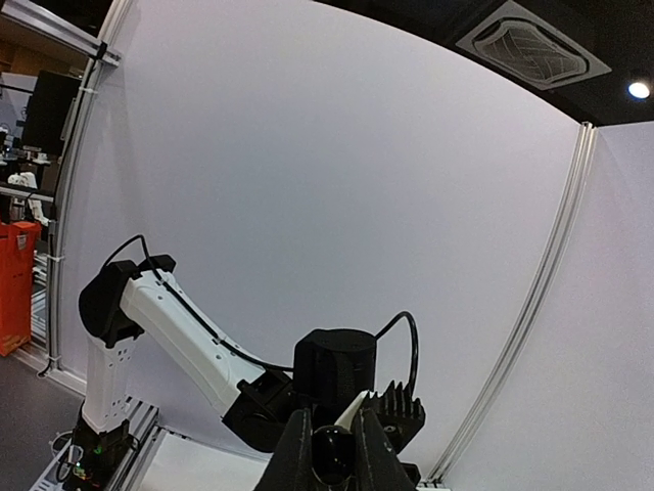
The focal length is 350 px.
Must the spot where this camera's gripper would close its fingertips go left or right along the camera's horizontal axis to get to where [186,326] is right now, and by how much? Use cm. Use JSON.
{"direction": "left", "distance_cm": 15.0}

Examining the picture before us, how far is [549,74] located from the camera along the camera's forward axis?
7.338 ft

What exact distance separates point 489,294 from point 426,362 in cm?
20.0

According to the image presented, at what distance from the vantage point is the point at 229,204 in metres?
0.618

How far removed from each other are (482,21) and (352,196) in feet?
7.463

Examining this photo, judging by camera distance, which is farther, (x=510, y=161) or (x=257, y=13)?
(x=510, y=161)

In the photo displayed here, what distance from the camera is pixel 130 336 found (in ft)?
1.307

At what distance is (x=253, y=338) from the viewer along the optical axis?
67.0 centimetres

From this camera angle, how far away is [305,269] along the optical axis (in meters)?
0.649

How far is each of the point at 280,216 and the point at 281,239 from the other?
0.043 meters

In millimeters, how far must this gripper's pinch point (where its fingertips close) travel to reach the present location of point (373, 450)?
26

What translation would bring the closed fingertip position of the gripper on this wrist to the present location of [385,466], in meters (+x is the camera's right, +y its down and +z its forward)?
(0.011, -0.006, -0.031)

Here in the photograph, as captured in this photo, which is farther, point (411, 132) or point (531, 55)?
point (531, 55)

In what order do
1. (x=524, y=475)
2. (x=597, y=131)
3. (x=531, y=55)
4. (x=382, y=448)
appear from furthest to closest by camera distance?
(x=531, y=55) > (x=597, y=131) > (x=524, y=475) > (x=382, y=448)

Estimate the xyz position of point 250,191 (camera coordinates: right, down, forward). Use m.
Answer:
(-0.140, -0.095, 0.615)

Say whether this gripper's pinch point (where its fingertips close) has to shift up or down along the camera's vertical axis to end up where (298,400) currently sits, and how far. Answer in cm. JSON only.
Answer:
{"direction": "down", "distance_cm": 9.0}

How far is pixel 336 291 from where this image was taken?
2.166ft

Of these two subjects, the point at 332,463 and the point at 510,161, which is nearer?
the point at 332,463

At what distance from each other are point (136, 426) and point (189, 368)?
47.8 cm

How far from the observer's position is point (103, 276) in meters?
0.348

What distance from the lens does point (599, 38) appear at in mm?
1670

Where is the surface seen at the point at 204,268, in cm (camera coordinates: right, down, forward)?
(-23.6, 4.6, 63.8)

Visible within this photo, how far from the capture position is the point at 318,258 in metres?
0.646

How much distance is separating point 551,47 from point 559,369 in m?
2.413

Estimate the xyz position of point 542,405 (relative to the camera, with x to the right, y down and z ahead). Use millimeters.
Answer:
(423, 319, 551)

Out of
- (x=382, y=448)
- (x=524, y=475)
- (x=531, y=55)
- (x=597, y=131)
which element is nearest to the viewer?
(x=382, y=448)

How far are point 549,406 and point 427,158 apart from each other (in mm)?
541
